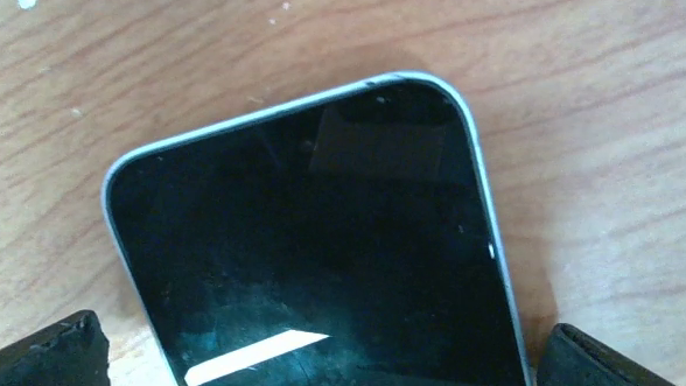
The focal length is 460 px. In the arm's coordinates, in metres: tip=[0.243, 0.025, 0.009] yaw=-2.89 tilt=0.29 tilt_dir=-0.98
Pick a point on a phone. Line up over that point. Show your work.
Phone: pixel (309, 244)
Where the gripper would land: (325, 336)
Offset right in the picture: about -0.002 m
Offset up in the picture: about 0.022 m
Picture right, in the arm's axes = (cos(yaw), sin(yaw)) = (cos(-2.89), sin(-2.89)) = (-0.969, -0.249)
Picture up, in the arm's axes = (-sin(yaw), cos(yaw)) = (0.249, -0.969)
Move = offset right * picture right + offset up * picture up = -0.002 * (-0.969, -0.249) + 0.022 * (0.249, -0.969) = (0.007, -0.021) m
New position = tip + move = (0.243, 0.025) + (0.007, -0.021) = (0.250, 0.004) m
Distance to move = sqrt(0.007^2 + (-0.021)^2) = 0.022 m
Lined up to begin with (within 0.02 m)? 0.022 >= 0.02, so no
